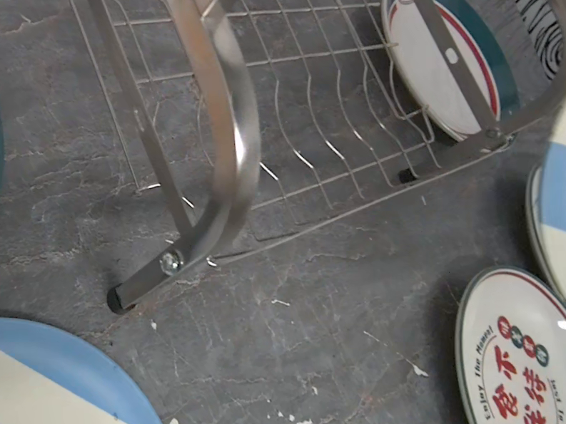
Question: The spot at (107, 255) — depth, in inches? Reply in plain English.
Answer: The spot at (107, 255) is at a depth of 10.6 in.

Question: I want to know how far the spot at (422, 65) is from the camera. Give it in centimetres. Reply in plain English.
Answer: The depth of the spot at (422, 65) is 56.7 cm.

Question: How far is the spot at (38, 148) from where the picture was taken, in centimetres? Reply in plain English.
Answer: Measured from the camera, the spot at (38, 148) is 26.1 cm away.

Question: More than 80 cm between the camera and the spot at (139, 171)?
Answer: no

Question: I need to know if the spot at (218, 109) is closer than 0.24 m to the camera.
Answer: yes

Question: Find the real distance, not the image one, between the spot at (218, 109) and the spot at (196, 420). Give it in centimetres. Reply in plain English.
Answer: From the spot at (218, 109) to the spot at (196, 420) it is 18.6 cm.

